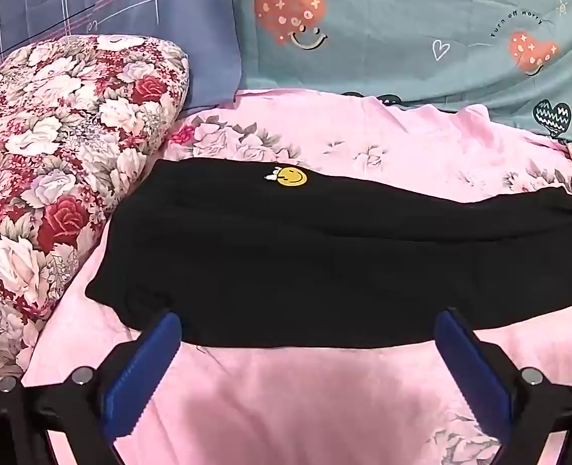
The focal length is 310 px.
Input: Estimate how far from the lens the spot at [285, 110] is. I need it in cm. Leave out the unit.
Output: 58.0
Input: The spot at [536, 228] vs the spot at [520, 47]: is the first one nearer the camera?
Output: Yes.
Input: What's the distance from my viewpoint to the spot at [270, 453]? I need it in cm. Leave out the unit.
Output: 19.6
Input: Is it the case that the spot at [312, 220] is closer to the camera than the spot at [406, 112]?
Output: Yes.
